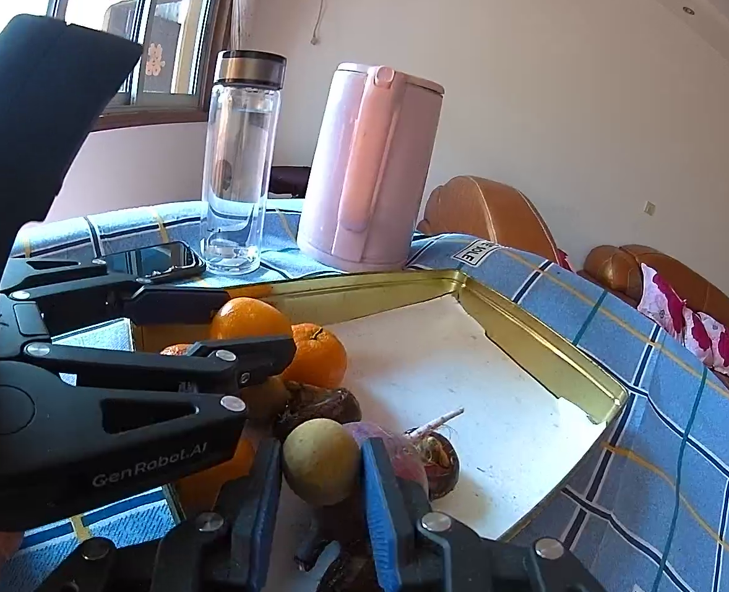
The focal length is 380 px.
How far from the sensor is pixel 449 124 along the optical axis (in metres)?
2.24

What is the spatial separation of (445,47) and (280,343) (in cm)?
254.0

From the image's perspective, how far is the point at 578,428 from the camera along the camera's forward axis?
24.7 centimetres

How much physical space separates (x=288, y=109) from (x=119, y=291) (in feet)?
8.24

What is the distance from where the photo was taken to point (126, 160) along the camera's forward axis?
1.25m

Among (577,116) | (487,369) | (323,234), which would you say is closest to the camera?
(487,369)

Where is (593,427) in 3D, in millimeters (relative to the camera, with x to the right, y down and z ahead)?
(184, 94, 247)

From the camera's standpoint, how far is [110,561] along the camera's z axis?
4.8 centimetres

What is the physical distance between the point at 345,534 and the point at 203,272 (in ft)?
0.98

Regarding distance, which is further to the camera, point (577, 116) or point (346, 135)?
point (577, 116)

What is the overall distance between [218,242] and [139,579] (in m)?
0.33

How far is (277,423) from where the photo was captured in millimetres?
170

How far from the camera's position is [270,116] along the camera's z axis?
319 mm

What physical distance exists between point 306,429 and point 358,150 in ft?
0.89

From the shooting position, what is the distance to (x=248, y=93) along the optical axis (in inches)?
11.56

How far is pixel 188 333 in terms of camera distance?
0.18 metres

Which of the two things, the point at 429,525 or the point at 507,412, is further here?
the point at 507,412

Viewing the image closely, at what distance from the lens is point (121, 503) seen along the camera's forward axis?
0.410 ft

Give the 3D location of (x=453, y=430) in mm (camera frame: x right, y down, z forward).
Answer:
(57, 82, 222)

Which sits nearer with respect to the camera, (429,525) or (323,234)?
(429,525)

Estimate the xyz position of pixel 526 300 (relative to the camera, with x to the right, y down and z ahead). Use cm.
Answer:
(17.4, 0.1, 38.3)

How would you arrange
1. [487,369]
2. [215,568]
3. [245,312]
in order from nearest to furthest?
1. [215,568]
2. [245,312]
3. [487,369]

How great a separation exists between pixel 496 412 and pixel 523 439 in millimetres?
29
